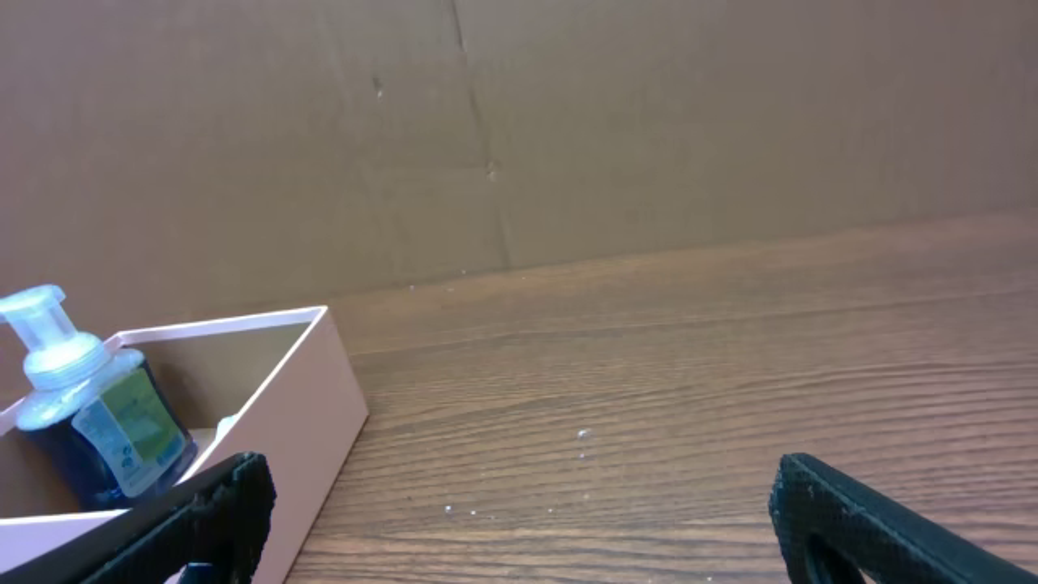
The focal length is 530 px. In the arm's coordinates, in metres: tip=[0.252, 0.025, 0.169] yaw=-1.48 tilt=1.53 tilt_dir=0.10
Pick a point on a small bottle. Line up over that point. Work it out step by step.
Small bottle: pixel (94, 416)
Spot straight below the gripper: below the picture
Error right in the picture ≈ -0.303 m
Error up in the picture ≈ 0.199 m
Picture right, in the arm's axes = (cos(yaw), sin(yaw)) = (cos(-1.48), sin(-1.48)) = (0.091, -0.996)
Picture up, in the arm's axes = (-sin(yaw), cos(yaw)) = (0.996, 0.091)
Move = error right · picture right + error up · picture up = -0.303 · (0.091, -0.996) + 0.199 · (0.996, 0.091) = (0.171, 0.320) m
Target = tip + move = (0.252, 0.025) + (0.171, 0.320) = (0.423, 0.345) m
Distance to move = √(0.171² + 0.320²) = 0.363 m
Lined up to begin with (within 0.02 m)? 0.363 ≥ 0.02, so no
